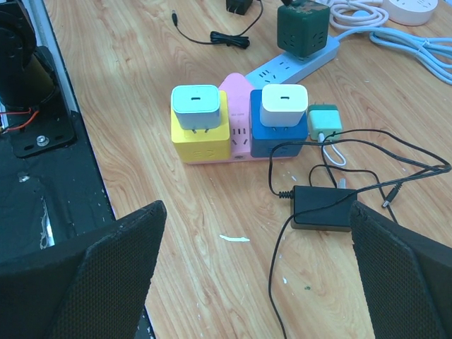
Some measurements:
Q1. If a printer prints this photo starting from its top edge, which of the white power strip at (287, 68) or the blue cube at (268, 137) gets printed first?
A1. the white power strip

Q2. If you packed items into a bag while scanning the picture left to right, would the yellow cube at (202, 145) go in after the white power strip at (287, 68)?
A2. no

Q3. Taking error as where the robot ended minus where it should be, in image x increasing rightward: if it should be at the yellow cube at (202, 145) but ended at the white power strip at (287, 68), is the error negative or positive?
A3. positive

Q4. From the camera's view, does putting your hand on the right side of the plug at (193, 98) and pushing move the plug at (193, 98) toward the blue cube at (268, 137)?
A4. no

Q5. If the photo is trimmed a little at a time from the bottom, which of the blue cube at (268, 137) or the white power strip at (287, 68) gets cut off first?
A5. the blue cube

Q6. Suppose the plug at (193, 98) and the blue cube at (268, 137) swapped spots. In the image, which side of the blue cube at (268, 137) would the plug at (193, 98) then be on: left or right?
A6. right

